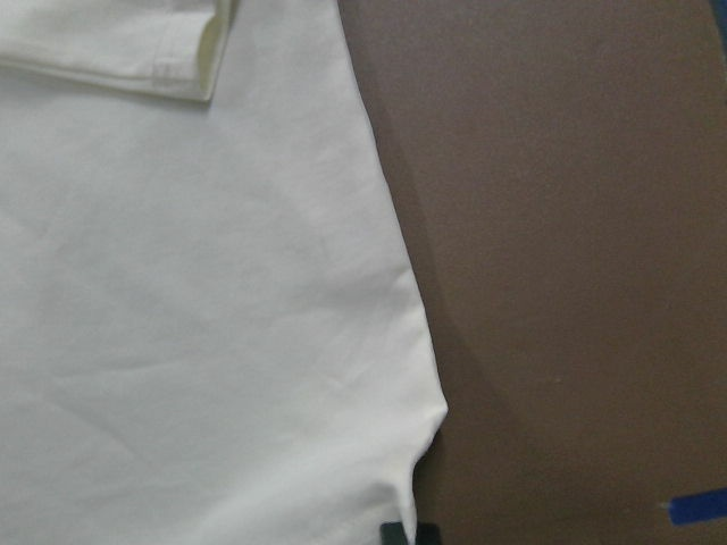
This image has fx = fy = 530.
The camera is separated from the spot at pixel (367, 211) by 202 mm.
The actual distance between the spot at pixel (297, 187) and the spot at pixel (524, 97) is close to 94 mm.
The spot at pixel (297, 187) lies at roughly 206 mm from the camera.
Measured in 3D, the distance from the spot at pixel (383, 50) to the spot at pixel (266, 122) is 54 mm.
